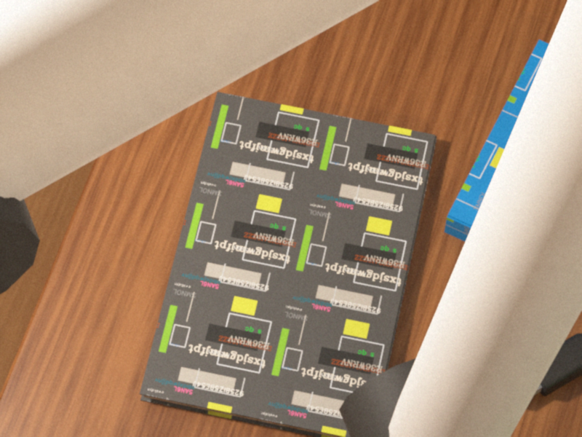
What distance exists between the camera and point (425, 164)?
47.77 inches

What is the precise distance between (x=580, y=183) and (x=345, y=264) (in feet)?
1.568

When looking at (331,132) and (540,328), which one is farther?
(331,132)

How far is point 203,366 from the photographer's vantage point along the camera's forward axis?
1.166 meters

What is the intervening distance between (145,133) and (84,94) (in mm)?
658

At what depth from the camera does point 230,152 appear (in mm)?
1215

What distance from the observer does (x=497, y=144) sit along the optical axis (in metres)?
1.207

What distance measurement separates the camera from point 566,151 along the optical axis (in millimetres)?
707

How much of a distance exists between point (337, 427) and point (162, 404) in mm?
91

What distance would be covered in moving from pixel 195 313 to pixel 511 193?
446 millimetres

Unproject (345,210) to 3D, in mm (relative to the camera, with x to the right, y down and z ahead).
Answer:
(29, -4, 1202)

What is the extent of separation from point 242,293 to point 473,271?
15.13 inches

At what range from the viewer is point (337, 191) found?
1207 mm

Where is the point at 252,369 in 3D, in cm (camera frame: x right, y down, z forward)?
(-2.0, 7.7, 116.6)

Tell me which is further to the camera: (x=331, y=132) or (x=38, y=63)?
(x=331, y=132)

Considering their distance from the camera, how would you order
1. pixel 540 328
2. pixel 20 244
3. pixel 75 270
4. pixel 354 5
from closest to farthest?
pixel 354 5 < pixel 20 244 < pixel 540 328 < pixel 75 270

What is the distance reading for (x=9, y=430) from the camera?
3.816ft

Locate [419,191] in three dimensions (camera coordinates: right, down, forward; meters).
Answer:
(0.068, -0.014, 1.207)

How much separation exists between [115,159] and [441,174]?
6.91 inches

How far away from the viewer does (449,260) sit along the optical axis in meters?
1.203

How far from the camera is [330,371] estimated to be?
1166 millimetres

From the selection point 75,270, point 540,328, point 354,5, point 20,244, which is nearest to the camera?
point 354,5

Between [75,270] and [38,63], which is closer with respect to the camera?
[38,63]
